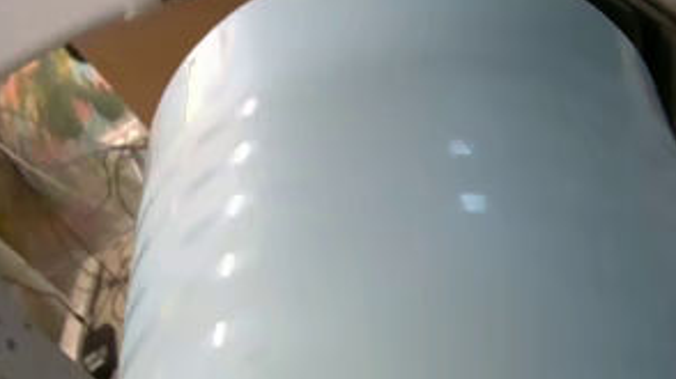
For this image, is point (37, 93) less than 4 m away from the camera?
Yes.

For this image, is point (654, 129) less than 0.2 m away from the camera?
Yes.

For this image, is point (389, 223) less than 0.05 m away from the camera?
No.

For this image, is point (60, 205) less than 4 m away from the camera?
Yes.

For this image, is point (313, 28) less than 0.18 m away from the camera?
Yes.

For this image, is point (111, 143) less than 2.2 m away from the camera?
No.

